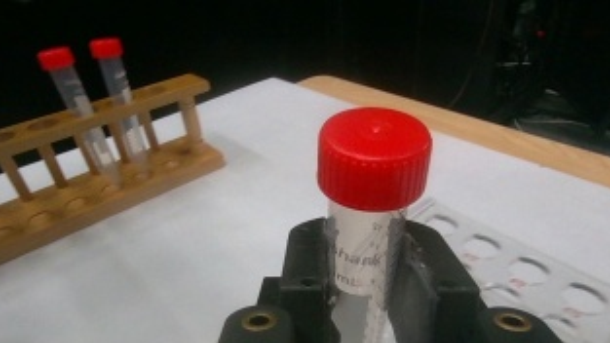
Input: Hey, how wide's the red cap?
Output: 16 millimeters
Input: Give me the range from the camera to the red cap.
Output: 58 millimeters
